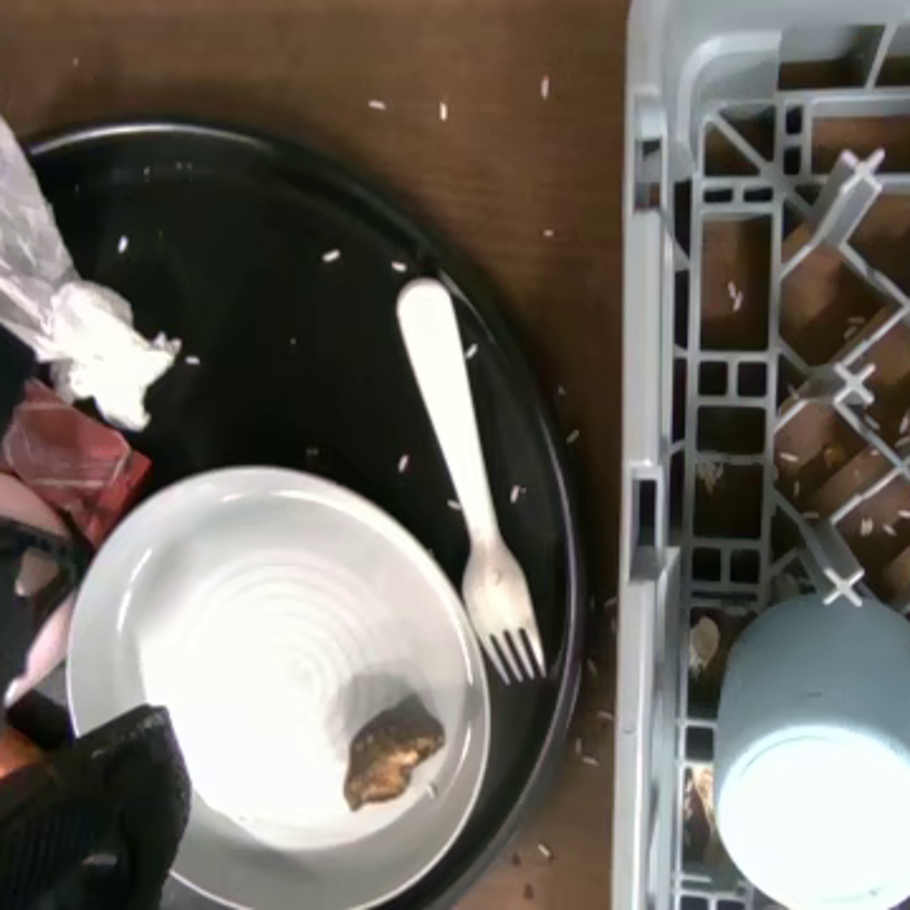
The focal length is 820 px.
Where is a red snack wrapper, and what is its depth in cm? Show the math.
Location: (69, 456)
Edge pixels: (41, 494), (95, 422)
Apparent size = √((95 − 41)² + (494 − 422)²) = 90 px
Actual size ≈ 4.0 cm
Depth = focal length × actual size / apparent size = 820 × 4.0 / 90 = 36.4 cm
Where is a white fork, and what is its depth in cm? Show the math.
Location: (496, 597)
Edge pixels: (420, 279), (516, 677)
Apparent size = √((516 − 420)² + (677 − 279)²) = 409 px
Actual size ≈ 15.9 cm
Depth = focal length × actual size / apparent size = 820 × 15.9 / 409 = 31.9 cm
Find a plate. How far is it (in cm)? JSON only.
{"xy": [271, 615], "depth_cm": 34.4}
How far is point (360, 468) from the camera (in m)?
0.333
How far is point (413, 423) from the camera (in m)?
0.326
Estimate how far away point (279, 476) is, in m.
0.325
